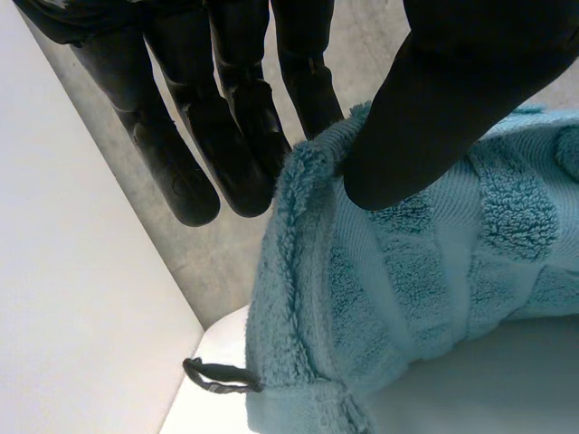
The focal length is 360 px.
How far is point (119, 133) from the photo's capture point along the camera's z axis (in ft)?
2.275

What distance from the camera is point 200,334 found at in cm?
72.1

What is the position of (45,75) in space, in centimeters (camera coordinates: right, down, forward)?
(-44.6, -26.4, 64.1)

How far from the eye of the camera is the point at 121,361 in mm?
470

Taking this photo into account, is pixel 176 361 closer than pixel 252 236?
Yes

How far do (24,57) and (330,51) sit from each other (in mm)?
545

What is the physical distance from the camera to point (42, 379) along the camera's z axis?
0.354 meters

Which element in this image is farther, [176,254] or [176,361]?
[176,254]

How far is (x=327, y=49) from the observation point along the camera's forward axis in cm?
67.9

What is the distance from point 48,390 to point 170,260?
0.396 metres

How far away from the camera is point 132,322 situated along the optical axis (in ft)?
1.752

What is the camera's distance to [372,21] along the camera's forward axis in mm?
672

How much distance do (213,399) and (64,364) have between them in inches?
7.53

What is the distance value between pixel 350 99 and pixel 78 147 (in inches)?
20.17

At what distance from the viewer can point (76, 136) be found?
2.109ft

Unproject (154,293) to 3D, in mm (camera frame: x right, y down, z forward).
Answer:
(-244, 132, 634)

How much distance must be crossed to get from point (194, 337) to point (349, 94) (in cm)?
56.4

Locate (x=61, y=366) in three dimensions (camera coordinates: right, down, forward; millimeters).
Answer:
(-248, 159, 381)

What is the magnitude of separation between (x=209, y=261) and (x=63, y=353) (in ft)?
1.197

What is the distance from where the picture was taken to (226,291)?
0.754m
